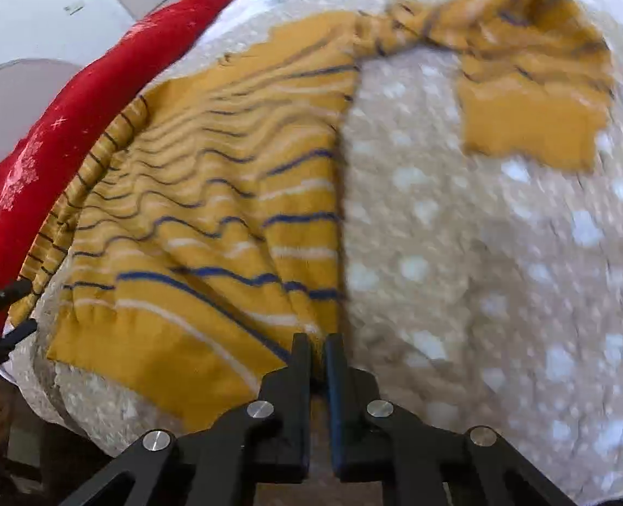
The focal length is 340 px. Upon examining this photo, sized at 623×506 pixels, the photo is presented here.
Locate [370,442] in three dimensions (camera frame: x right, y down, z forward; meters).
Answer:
(0.014, 0.045, 0.069)

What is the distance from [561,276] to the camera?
0.382 feet

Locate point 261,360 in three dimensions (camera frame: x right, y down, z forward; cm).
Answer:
(-2.4, 5.1, 15.3)

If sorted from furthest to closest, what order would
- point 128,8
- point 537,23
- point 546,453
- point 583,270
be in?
point 128,8
point 537,23
point 583,270
point 546,453

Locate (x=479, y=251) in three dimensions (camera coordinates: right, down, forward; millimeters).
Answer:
(76, -1, 138)

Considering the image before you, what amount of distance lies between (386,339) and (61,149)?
28.87 inches

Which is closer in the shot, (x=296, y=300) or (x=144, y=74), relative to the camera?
(x=296, y=300)

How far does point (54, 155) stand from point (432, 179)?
2.369 feet

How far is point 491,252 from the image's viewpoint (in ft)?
0.444

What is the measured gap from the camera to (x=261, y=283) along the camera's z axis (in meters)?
0.174

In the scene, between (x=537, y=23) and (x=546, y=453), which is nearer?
(x=546, y=453)

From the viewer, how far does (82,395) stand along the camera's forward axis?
0.705 ft

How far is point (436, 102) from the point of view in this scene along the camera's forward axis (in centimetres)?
19.7

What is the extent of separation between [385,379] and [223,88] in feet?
1.255

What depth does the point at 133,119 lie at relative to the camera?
0.467 meters

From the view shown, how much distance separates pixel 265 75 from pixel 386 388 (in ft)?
1.094

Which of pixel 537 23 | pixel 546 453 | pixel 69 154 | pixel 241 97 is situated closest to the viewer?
pixel 546 453

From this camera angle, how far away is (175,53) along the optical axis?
2.490ft

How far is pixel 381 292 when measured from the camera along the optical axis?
0.501 ft

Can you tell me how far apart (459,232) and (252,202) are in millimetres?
132

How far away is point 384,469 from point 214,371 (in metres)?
0.116

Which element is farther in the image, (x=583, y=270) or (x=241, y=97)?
(x=241, y=97)

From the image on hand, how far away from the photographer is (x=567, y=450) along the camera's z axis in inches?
3.26
